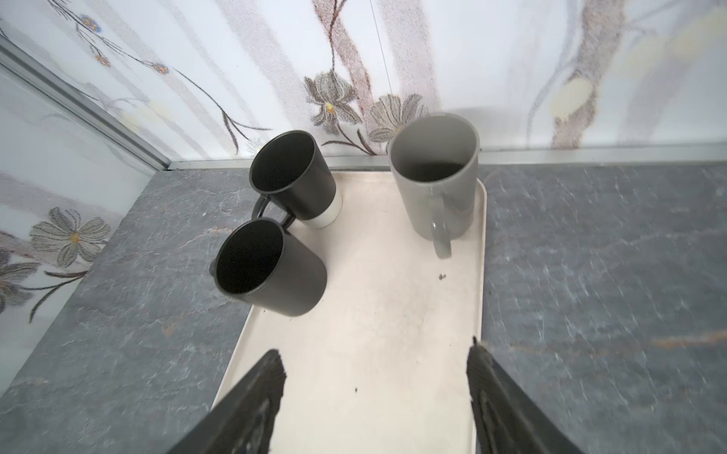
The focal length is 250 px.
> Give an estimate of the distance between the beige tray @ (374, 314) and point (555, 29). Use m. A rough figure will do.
0.32 metres
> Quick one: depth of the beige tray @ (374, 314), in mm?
289 millimetres
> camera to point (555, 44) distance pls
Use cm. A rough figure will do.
26 centimetres
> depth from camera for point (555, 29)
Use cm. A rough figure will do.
25 centimetres
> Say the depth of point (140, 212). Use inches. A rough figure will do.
21 inches
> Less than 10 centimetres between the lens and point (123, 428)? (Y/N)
N
